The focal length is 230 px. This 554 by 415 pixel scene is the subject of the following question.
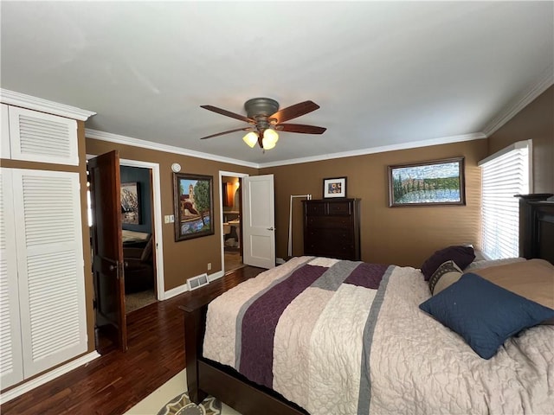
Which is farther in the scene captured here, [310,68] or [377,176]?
[377,176]

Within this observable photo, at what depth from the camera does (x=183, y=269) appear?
3.77 metres

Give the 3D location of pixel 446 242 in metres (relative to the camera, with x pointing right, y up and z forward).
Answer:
(2.58, -0.53, 3.52)

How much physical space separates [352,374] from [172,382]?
5.07 ft

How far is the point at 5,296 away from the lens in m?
1.74

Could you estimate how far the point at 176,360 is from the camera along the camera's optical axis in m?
2.14

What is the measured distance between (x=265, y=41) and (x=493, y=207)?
330 cm

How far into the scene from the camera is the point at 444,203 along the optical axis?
3.48 meters

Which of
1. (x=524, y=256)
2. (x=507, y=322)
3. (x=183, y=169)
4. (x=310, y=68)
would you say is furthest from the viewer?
(x=183, y=169)

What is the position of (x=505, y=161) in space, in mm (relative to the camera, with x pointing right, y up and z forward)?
(2500, 508, 2533)

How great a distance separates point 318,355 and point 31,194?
8.07 ft

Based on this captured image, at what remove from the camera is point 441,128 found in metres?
2.96

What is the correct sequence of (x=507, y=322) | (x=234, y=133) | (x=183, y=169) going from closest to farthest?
1. (x=507, y=322)
2. (x=234, y=133)
3. (x=183, y=169)

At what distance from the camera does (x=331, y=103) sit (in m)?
2.10

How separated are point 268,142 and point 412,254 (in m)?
3.15

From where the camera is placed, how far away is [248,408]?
1.47m

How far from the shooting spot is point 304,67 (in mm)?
1522

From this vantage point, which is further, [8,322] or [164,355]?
[164,355]

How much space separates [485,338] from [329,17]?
66.1 inches

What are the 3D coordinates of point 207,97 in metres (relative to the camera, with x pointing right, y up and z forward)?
(-0.58, 0.92, 1.92)

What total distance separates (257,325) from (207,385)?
667 mm

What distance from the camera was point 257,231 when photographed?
486 cm

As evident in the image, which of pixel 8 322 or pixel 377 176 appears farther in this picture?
pixel 377 176
